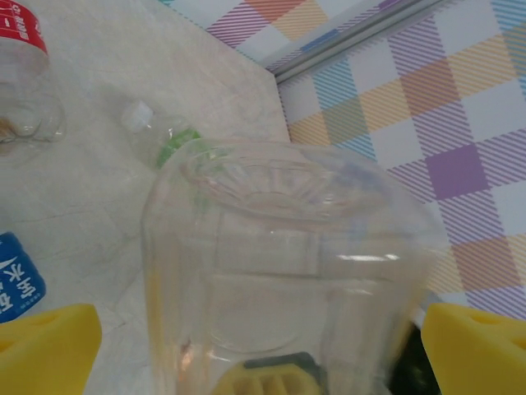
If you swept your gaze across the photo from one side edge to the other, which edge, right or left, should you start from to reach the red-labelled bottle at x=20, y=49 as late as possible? right
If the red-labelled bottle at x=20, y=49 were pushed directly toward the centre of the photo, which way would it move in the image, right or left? right
